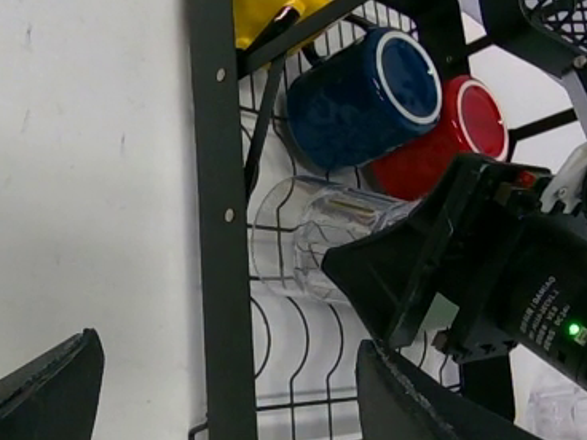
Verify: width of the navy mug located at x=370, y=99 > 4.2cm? yes
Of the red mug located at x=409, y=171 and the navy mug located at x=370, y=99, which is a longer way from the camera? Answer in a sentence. In this photo, of the red mug located at x=409, y=171 and the navy mug located at x=370, y=99, the more distant one is the red mug.
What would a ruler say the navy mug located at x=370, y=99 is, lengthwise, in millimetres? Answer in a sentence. The span of the navy mug located at x=370, y=99 along its longest direction is 118mm.
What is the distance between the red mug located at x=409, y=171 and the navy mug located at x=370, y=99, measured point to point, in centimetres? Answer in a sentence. The 3D distance between the red mug located at x=409, y=171 and the navy mug located at x=370, y=99 comes to 10cm.
